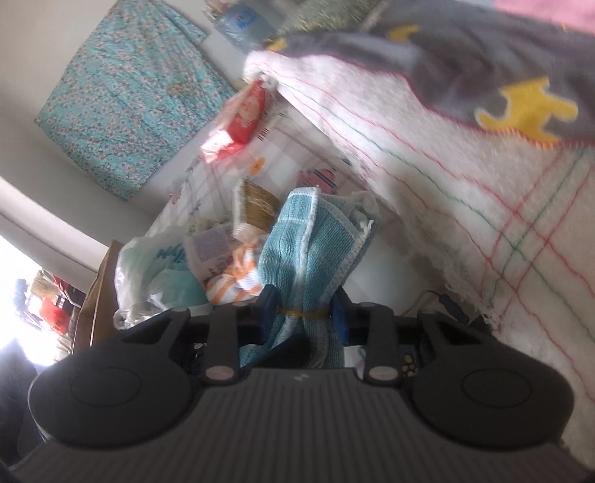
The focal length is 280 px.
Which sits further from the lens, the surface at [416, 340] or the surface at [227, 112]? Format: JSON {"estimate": "surface at [227, 112]"}
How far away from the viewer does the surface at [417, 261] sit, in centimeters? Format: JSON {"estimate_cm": 17.8}
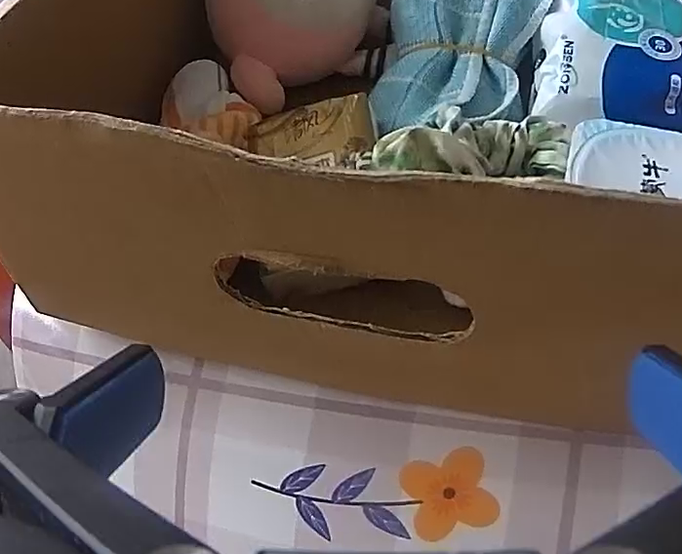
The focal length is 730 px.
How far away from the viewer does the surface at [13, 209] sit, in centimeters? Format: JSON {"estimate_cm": 25.1}
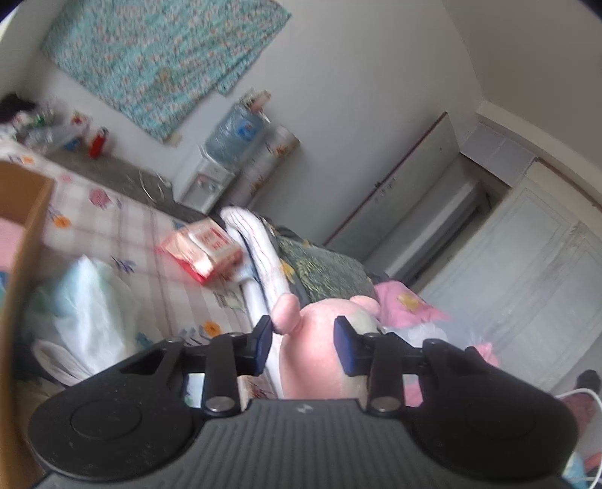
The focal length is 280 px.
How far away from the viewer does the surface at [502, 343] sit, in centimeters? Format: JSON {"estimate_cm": 185.5}
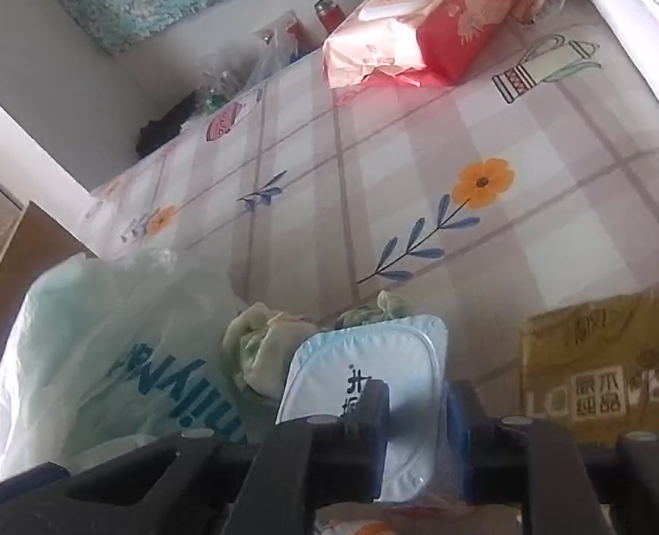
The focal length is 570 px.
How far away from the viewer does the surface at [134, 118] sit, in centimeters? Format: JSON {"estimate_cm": 201.9}
